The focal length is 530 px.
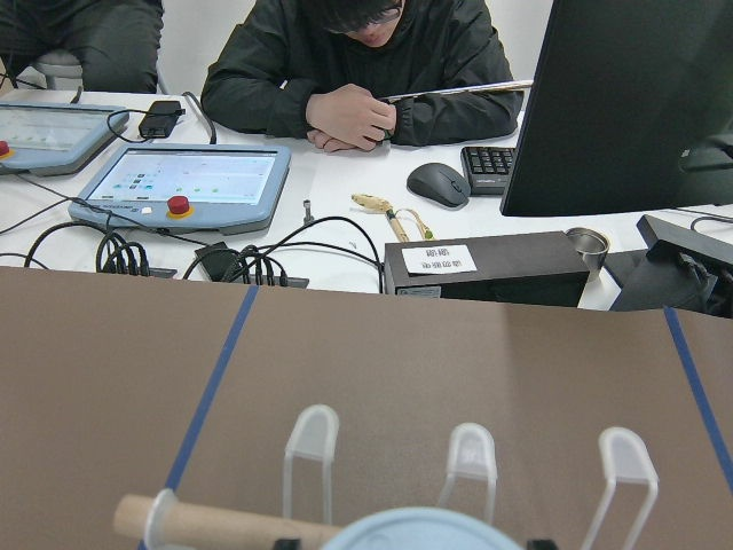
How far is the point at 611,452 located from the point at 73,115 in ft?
3.588

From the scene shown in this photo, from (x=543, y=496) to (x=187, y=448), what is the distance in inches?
10.23

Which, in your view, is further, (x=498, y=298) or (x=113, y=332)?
(x=498, y=298)

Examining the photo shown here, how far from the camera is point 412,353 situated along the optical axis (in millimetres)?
466

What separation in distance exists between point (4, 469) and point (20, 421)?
4.1cm

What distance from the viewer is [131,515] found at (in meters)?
0.183

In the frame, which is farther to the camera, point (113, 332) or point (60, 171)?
point (60, 171)

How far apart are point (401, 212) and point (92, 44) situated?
95.0 centimetres

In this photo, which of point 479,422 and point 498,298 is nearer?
point 479,422

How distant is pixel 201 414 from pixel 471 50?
83.6cm

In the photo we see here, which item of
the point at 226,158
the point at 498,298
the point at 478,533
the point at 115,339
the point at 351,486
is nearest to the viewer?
the point at 478,533

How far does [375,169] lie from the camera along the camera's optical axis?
91.1cm

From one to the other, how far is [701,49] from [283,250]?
0.522 meters

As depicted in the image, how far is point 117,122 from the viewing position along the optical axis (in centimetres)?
98.5

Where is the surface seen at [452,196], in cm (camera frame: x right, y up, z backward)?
(13.1, 11.9, -81.7)

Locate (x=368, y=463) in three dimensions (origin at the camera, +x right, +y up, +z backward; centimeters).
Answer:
(0.0, -13.9, -38.7)

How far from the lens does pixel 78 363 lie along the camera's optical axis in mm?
457

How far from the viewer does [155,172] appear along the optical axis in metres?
0.845

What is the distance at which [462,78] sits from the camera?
0.991 meters

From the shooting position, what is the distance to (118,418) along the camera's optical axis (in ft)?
1.362

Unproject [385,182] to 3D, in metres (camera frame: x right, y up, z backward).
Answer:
(0.029, 0.150, -0.875)

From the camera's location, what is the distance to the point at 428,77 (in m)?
1.050

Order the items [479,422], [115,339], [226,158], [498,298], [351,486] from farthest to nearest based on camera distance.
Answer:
[226,158] > [498,298] > [115,339] > [479,422] > [351,486]
